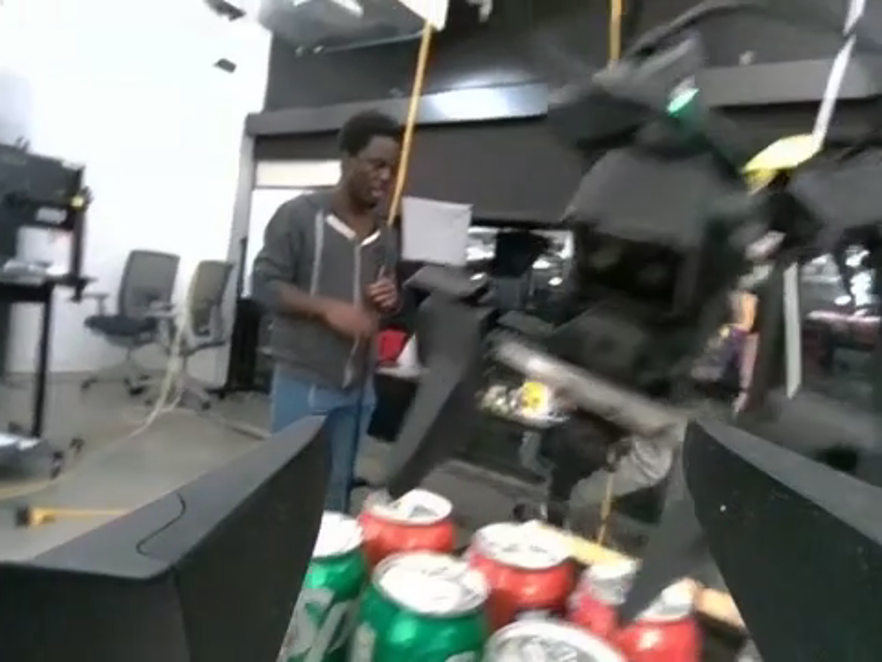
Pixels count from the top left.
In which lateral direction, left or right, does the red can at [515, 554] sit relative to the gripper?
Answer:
right
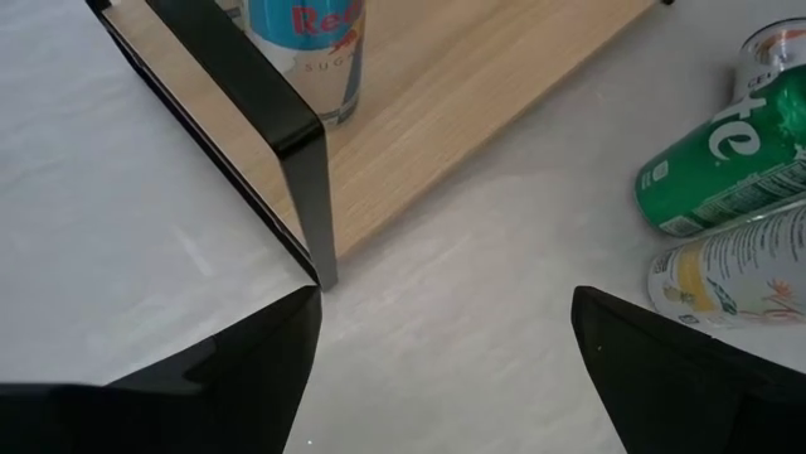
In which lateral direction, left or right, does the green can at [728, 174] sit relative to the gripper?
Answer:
right
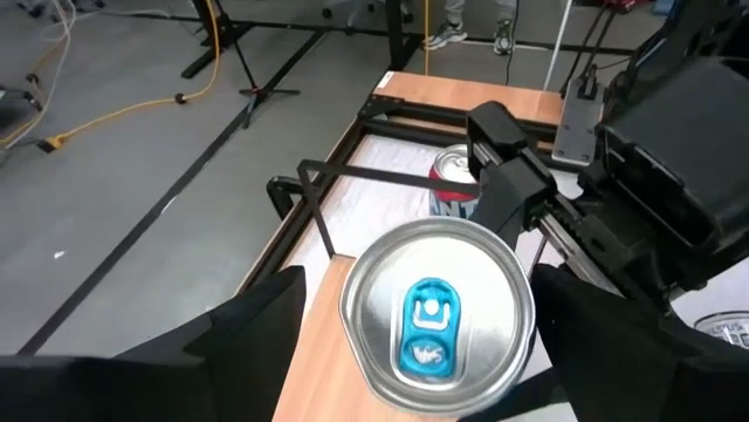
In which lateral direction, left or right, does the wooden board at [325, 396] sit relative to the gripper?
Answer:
left
